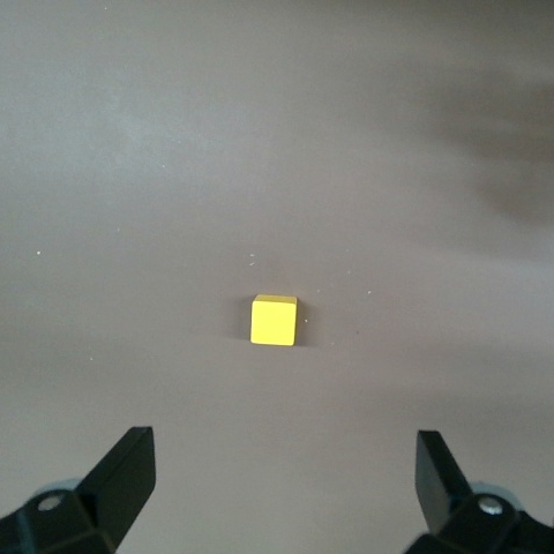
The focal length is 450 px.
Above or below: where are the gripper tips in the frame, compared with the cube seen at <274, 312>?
Below
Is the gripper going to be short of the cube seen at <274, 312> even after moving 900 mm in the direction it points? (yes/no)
No
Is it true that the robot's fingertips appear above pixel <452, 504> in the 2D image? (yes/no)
Yes
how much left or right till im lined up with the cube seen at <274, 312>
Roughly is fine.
4 cm to the left
